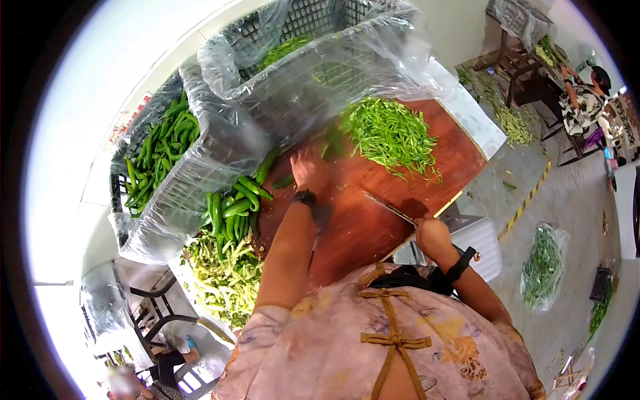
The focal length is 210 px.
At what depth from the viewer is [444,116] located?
545 millimetres

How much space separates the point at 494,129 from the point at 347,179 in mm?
565

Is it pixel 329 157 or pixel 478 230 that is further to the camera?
pixel 478 230

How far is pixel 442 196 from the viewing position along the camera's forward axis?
51.8 centimetres

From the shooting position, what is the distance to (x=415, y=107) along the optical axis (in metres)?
0.545

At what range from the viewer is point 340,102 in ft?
1.723

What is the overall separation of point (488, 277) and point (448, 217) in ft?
1.883

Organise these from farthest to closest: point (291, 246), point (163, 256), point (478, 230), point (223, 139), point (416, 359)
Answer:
point (478, 230) → point (163, 256) → point (223, 139) → point (291, 246) → point (416, 359)

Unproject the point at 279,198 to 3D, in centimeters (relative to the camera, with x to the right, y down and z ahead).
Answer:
(-15.9, -3.7, 54.3)

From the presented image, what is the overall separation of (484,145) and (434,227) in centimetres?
40.0

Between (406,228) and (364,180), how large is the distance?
0.561 feet

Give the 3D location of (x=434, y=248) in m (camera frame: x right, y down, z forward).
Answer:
(0.193, 0.074, 0.377)

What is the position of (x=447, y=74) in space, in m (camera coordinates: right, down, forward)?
(0.384, -0.486, 0.526)

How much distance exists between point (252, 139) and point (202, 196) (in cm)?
20.1

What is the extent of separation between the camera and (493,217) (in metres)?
1.191

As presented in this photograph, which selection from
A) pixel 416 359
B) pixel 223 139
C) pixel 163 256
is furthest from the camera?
pixel 163 256

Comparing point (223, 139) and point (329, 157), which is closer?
point (223, 139)

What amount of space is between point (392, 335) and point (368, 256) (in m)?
0.317

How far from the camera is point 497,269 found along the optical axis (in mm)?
709

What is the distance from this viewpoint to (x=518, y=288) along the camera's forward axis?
3.788ft

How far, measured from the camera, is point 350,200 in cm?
52.1

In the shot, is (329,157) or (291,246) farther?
(329,157)

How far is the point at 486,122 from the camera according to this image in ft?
1.737
